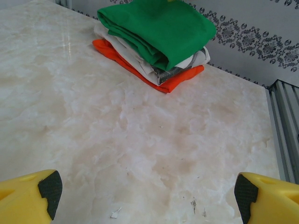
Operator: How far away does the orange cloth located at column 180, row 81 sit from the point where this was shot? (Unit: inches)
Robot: approx. 15.2 in
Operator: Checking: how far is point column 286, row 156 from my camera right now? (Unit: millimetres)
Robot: approx. 328 mm
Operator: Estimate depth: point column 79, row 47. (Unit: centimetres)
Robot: approx. 42.3 cm
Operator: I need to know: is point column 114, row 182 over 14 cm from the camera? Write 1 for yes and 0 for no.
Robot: 1
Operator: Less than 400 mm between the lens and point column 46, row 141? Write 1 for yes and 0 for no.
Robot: 1
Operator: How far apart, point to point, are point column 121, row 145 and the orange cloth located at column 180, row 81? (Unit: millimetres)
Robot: approx. 194 mm
